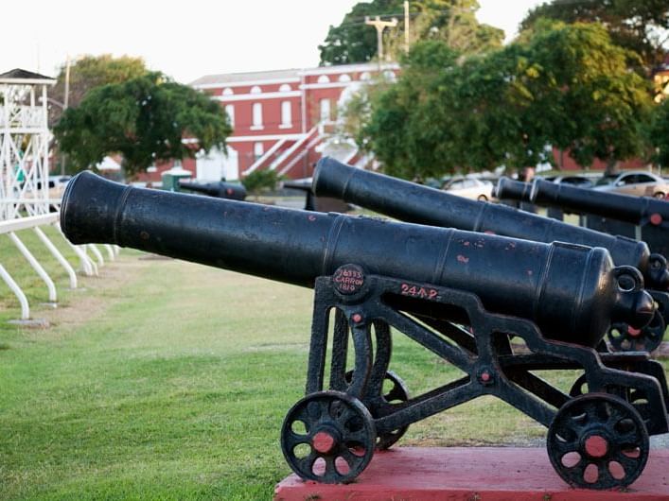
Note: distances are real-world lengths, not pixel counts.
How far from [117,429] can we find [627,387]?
10.4ft

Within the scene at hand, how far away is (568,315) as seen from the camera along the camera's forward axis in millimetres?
4914

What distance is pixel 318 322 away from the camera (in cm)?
517

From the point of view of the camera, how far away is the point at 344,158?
213ft

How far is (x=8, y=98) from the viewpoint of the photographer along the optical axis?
2931 centimetres

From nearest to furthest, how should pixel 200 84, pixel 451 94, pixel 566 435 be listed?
1. pixel 566 435
2. pixel 451 94
3. pixel 200 84

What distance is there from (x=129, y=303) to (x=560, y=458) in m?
11.6

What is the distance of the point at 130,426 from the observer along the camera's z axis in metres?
7.04

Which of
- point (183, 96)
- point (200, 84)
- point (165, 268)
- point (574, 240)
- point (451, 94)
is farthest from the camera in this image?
point (200, 84)

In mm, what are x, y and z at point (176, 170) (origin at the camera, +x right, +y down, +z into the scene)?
(-6332, -3204, 48438)

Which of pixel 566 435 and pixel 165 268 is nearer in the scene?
pixel 566 435

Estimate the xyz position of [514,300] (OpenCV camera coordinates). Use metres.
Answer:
(0.74, 0.21, 4.99)

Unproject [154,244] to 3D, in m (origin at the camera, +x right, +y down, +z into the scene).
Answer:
(-0.83, -0.03, 5.60)

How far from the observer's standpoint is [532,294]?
16.3 feet

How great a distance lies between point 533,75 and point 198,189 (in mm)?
16065

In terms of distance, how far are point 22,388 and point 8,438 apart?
194 cm

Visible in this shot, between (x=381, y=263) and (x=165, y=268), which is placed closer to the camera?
(x=381, y=263)

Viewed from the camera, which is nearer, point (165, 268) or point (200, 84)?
point (165, 268)

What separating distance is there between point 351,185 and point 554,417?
4.04 meters

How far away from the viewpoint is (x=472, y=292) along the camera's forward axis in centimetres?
504

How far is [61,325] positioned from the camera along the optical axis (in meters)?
13.1

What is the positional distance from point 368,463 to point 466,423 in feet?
6.99

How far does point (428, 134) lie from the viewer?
3984cm
